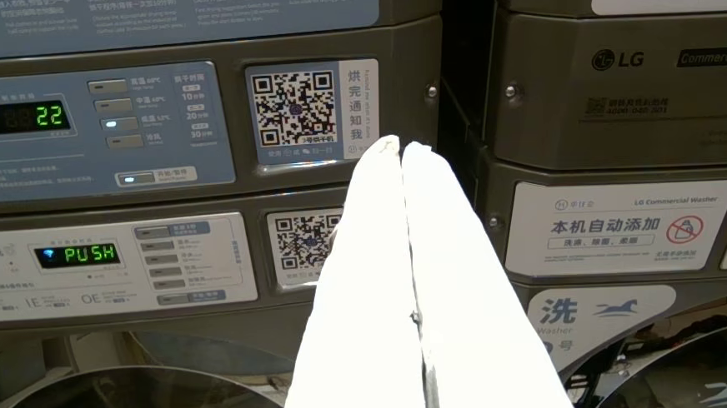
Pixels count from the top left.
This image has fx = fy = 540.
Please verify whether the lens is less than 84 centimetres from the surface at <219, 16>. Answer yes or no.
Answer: yes
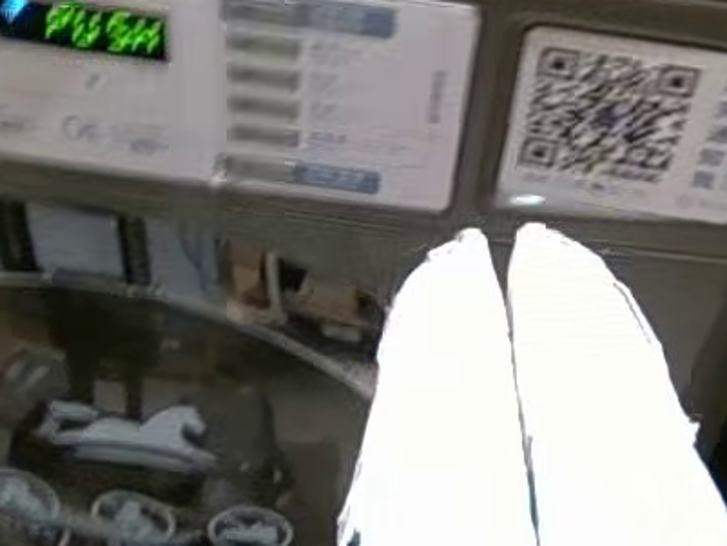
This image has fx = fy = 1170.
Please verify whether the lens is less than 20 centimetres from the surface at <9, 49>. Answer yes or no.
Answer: no
